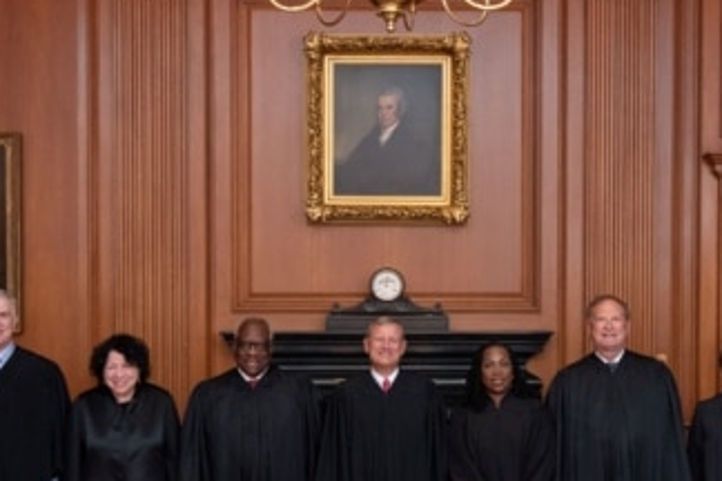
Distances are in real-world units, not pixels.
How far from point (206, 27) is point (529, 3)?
196cm

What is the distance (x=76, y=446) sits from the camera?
6509 millimetres

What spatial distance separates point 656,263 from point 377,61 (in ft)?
6.81

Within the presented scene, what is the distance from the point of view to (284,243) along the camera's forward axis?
8.07 meters

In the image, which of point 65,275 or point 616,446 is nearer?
point 616,446

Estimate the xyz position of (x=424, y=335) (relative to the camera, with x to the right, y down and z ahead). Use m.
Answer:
(0.37, 0.55, 7.74)

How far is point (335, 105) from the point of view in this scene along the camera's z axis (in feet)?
26.4

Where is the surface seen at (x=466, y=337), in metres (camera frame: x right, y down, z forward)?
(0.61, 0.56, 7.68)

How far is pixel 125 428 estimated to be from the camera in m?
6.52

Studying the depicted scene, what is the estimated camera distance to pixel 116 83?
8.02 meters

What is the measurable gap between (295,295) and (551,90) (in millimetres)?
1978

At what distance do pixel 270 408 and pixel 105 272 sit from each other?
1.93m

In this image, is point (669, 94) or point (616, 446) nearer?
point (616, 446)

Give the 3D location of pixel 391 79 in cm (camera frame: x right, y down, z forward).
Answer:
(18, -97, 805)

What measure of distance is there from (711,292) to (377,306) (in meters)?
2.02

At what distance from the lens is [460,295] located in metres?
8.07

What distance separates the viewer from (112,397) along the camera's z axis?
659 centimetres

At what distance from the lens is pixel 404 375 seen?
665 centimetres

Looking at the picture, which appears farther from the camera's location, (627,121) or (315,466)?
(627,121)

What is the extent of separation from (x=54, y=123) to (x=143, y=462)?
2496mm

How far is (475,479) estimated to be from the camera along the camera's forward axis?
6502mm
